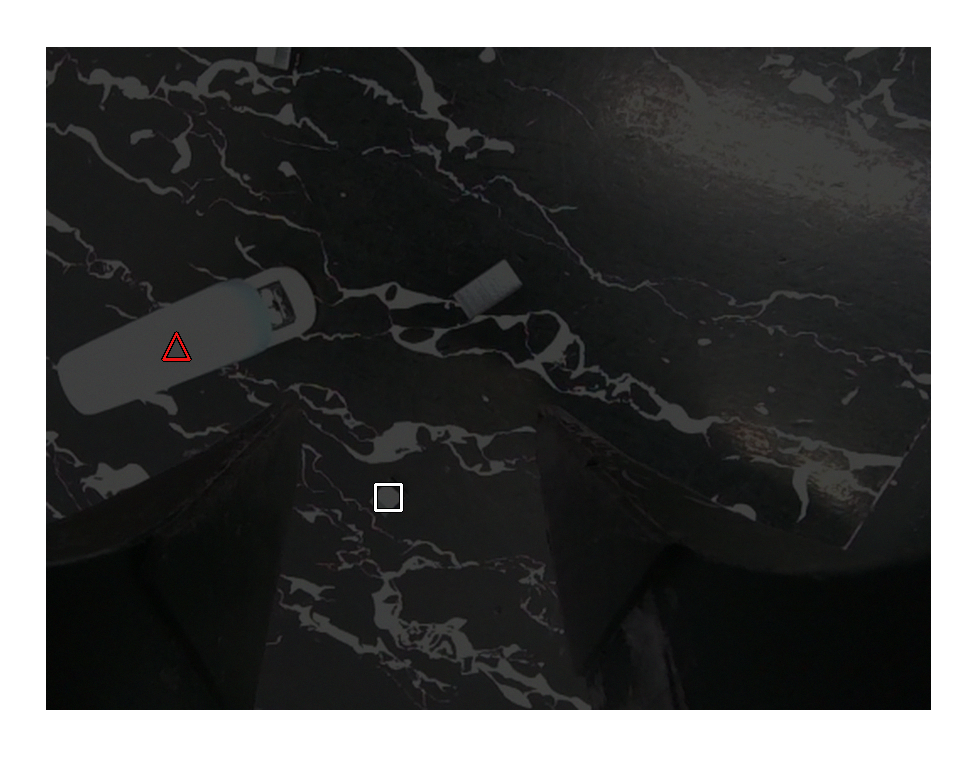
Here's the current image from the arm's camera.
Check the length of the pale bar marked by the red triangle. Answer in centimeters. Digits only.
10.8
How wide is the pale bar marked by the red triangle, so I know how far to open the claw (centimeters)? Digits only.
2.8
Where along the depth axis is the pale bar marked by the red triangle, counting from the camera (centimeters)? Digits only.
23.5
